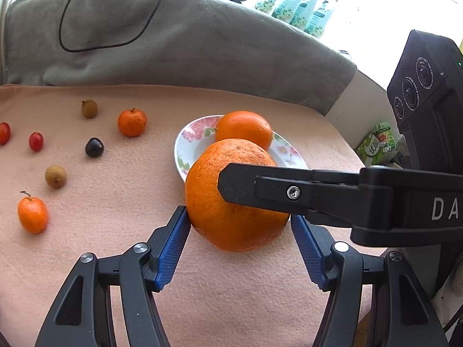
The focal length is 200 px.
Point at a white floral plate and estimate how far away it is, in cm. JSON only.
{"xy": [196, 137], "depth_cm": 24.9}
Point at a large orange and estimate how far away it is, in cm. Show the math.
Location: (249, 126)
Edge pixels: (217, 123), (272, 133)
Size in the image = sqrt((272 - 217)^2 + (133 - 123)^2) = 56 px
Actual size: about 7.1 cm
Distance = focal length * actual size / size in the image = 200 * 7.1 / 56 = 25.4 cm
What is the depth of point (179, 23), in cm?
24.3
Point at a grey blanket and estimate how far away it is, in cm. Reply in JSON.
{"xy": [203, 41], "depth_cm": 27.6}
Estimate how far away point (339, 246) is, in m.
0.073
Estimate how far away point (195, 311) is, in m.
0.124
